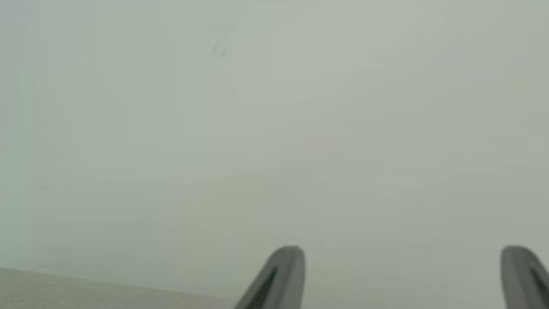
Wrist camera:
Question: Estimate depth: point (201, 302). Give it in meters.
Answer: Approximately 0.53 m

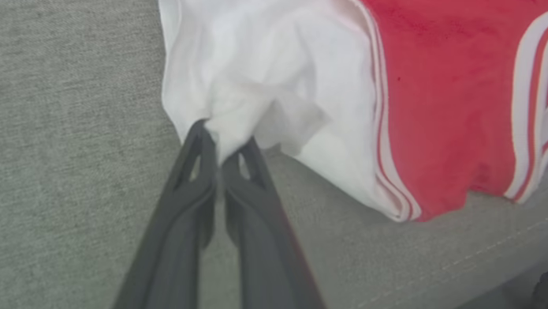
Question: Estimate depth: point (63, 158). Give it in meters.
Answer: Approximately 0.14 m

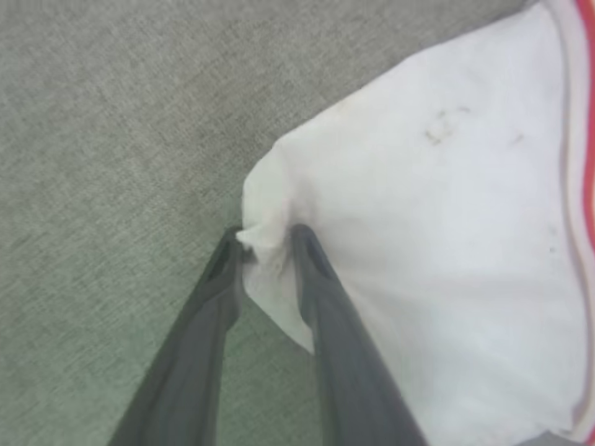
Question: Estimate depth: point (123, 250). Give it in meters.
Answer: Approximately 0.09 m

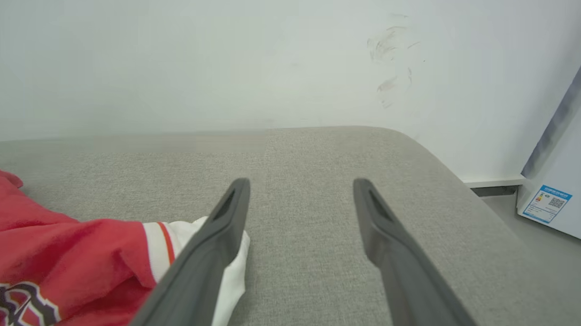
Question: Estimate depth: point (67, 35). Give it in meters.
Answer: Approximately 0.50 m

